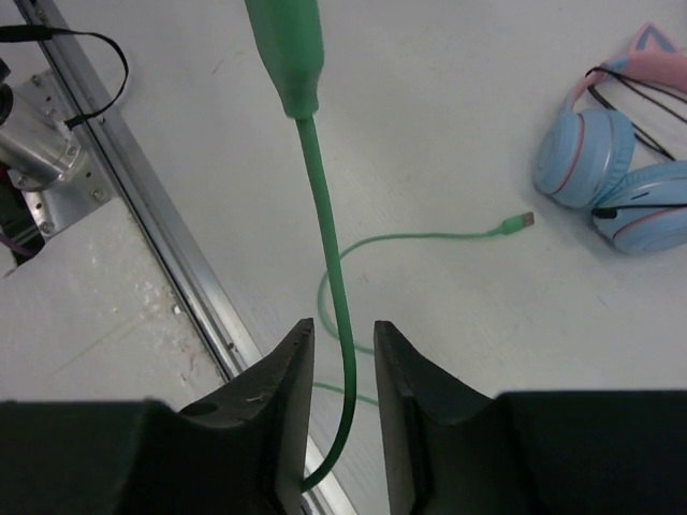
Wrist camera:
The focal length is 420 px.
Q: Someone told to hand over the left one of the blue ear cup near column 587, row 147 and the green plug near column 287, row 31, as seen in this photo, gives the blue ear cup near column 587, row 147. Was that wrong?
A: yes
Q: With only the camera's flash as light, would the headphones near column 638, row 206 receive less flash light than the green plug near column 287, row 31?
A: yes
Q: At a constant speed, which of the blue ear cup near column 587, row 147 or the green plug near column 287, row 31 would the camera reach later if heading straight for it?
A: the blue ear cup
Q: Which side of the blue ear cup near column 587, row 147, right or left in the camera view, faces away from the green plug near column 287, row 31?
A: right
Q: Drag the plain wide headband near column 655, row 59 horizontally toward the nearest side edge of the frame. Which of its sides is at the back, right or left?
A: left
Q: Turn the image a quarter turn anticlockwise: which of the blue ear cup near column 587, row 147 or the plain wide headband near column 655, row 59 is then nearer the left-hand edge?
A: the plain wide headband
